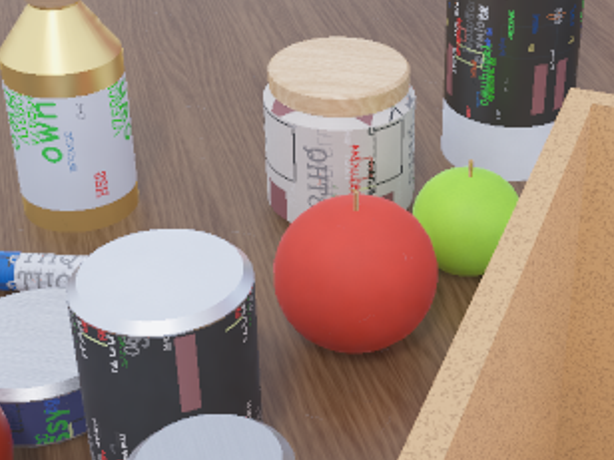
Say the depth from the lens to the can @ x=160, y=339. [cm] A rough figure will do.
49 centimetres
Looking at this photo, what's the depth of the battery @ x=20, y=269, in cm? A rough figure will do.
69 centimetres
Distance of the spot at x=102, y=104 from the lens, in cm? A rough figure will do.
71 centimetres
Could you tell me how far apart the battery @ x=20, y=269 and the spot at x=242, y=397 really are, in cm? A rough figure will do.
21 centimetres
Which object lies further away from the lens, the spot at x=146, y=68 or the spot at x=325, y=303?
the spot at x=146, y=68
